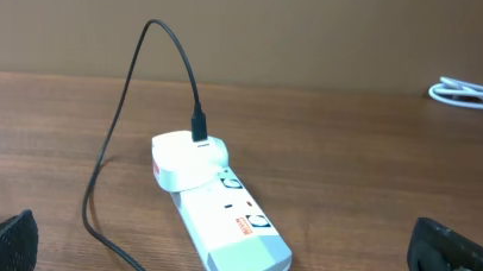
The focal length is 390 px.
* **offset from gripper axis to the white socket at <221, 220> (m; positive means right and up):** [-0.002, -0.160]
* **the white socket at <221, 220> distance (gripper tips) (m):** 0.240
